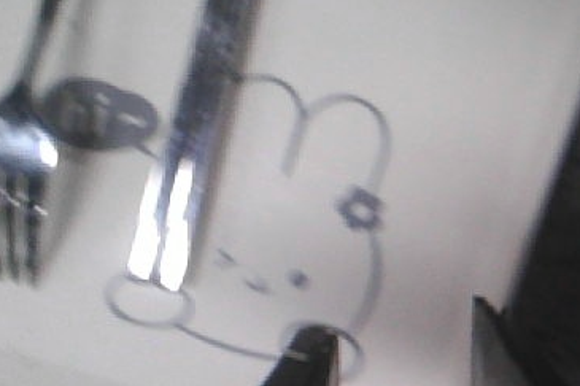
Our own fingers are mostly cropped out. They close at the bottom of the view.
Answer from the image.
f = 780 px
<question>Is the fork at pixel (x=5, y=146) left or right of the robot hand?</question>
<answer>left</answer>
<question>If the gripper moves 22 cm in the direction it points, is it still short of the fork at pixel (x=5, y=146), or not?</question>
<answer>no</answer>
